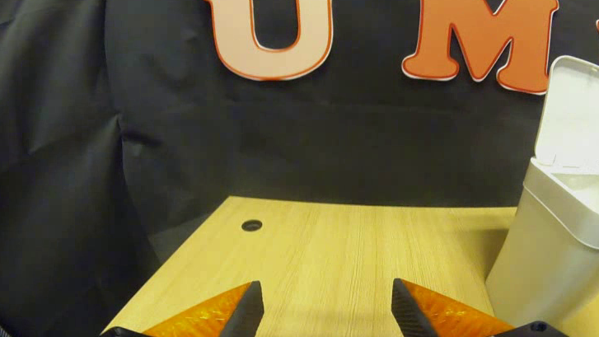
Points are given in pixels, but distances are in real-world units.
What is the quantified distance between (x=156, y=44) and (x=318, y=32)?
364 mm

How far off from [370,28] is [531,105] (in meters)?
0.37

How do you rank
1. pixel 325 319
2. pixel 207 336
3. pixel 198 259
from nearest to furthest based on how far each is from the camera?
pixel 207 336 < pixel 325 319 < pixel 198 259

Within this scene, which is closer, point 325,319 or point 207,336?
point 207,336

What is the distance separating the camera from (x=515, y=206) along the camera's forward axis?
501 millimetres

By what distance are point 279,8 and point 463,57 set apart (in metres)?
0.36

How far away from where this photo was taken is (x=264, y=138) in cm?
57.5

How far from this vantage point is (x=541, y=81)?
0.33 meters

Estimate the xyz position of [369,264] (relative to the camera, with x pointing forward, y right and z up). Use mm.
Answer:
(425, 121, -194)

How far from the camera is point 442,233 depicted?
479 mm

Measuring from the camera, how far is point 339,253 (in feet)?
1.52

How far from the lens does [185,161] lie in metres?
0.62

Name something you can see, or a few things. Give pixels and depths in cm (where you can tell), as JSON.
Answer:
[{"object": "white desktop bin", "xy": [564, 264]}, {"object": "wooden table", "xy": [334, 240], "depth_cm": 50.0}]

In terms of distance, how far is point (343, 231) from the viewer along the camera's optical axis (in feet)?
1.71

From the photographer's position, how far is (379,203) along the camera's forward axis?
588 millimetres

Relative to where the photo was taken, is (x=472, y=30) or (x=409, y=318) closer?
(x=409, y=318)

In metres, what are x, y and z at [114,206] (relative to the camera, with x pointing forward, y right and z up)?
(0.504, -0.437, -0.097)

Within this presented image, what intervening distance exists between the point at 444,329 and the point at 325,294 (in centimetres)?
33.1
